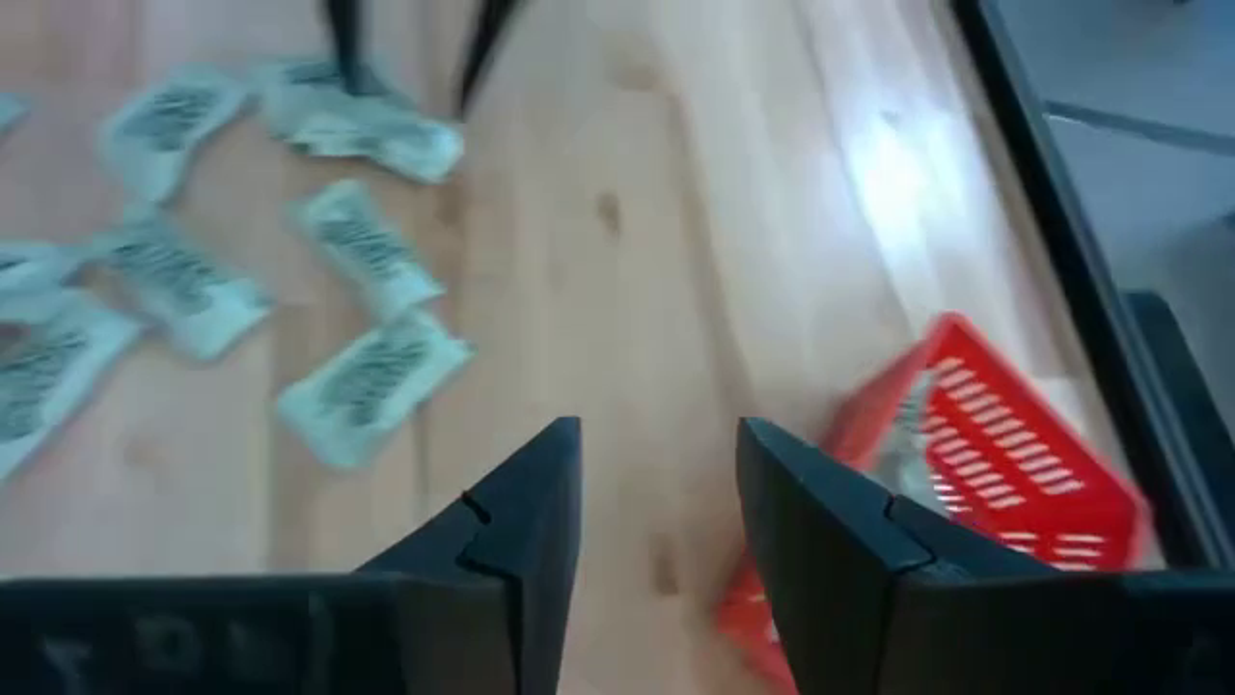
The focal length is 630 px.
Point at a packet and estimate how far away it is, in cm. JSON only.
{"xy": [350, 404], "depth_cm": 20.2}
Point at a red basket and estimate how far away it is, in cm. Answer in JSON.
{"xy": [1027, 485], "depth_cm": 26.2}
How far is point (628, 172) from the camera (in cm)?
27.8
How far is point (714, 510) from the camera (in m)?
0.238
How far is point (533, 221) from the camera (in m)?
0.253
